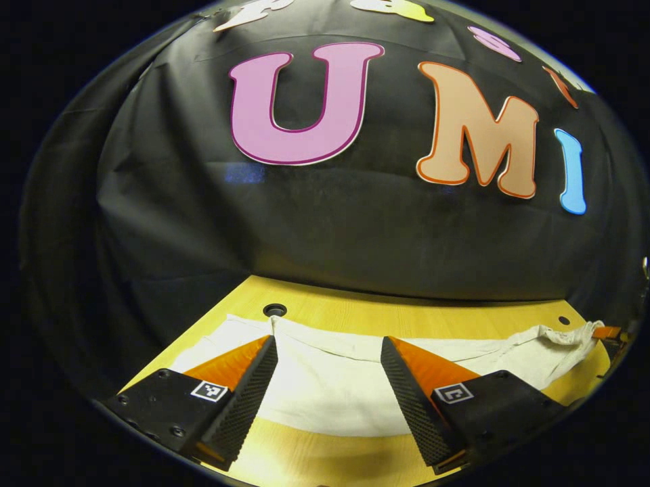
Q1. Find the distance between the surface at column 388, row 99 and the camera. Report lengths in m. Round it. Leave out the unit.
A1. 0.12

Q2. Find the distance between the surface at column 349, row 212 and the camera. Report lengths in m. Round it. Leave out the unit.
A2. 0.18

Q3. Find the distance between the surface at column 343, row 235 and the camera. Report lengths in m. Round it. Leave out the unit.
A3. 0.20

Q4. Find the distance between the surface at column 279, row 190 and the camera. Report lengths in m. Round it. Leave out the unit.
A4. 0.18

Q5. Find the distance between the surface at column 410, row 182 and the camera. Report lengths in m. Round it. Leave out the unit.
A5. 0.15

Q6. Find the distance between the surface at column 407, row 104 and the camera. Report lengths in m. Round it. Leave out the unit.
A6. 0.12

